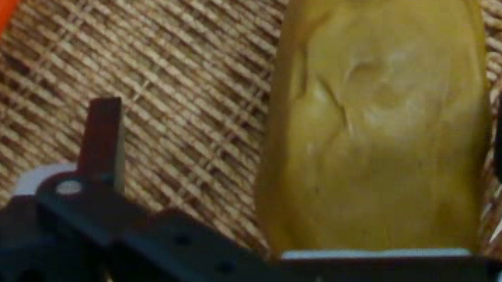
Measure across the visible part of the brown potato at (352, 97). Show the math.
Actual size ≈ 5.0 cm
Edge pixels: (271, 90), (490, 110)
Apparent size = √((490 − 271)² + (110 − 90)²) = 220 px
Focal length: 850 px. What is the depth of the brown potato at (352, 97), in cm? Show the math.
Distance from the camera = focal length × actual size ÷ apparent size = 850 × 5.0 ÷ 220 = 19.3 cm
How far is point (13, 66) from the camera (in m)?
0.258
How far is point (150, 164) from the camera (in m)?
0.249
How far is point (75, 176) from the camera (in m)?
0.142
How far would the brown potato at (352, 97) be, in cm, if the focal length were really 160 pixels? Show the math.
Distance from the camera = focal length × actual size ÷ apparent size = 160 × 5.0 ÷ 220 = 3.6 cm
